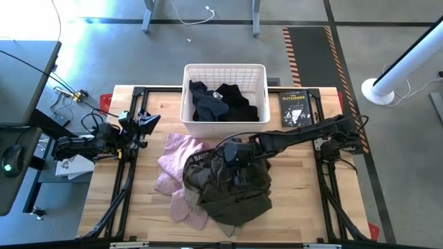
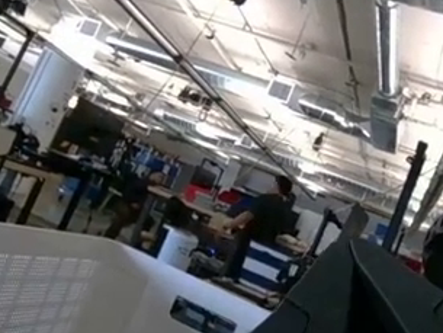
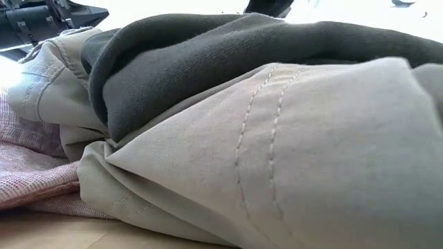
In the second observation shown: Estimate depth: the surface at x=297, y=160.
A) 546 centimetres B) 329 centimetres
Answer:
A
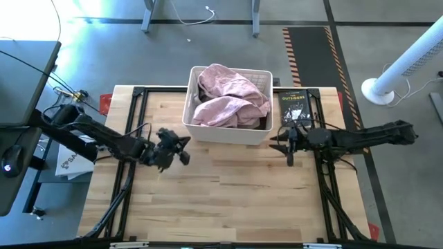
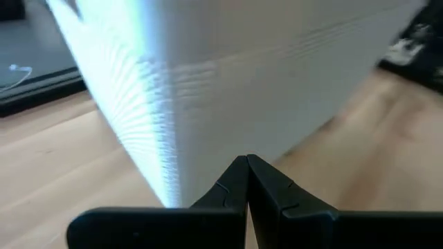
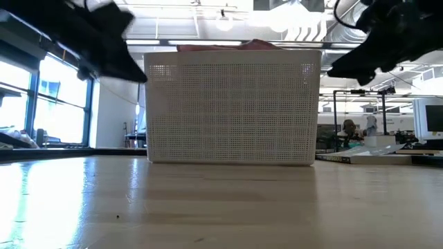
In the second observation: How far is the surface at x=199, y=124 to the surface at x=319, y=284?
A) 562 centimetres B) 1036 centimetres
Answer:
A
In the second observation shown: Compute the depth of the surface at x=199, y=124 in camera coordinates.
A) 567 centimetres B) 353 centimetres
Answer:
A
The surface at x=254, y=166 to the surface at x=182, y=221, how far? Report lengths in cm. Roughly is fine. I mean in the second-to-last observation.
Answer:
6 centimetres
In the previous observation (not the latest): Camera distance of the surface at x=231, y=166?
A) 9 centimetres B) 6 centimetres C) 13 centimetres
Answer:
A
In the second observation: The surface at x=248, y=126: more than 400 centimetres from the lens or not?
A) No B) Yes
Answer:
B
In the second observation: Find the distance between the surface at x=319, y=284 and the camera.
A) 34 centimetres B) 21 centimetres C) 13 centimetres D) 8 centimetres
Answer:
D
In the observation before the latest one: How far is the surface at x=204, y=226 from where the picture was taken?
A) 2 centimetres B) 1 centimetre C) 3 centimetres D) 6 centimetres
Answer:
C
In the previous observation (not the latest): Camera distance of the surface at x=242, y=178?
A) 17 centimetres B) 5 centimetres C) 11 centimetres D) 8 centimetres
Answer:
D
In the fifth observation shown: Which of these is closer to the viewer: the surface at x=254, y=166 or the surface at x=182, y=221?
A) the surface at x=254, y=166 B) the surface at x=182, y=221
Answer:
B
